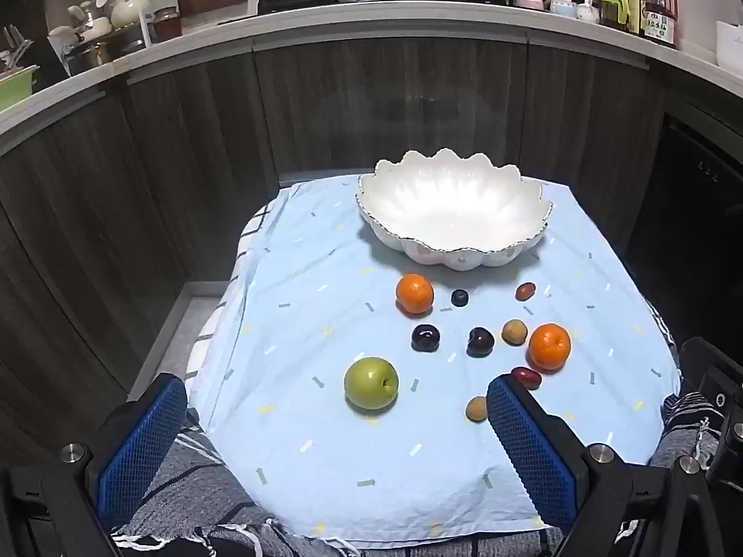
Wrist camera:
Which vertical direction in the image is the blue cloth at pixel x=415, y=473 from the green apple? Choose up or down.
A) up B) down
B
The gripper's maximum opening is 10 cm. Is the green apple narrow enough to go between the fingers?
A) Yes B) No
A
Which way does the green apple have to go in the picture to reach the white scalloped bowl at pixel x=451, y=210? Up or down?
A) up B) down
A
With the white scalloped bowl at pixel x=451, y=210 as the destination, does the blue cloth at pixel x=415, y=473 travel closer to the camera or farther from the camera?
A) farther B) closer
A
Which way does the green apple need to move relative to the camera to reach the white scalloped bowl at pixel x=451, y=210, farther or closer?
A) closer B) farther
B
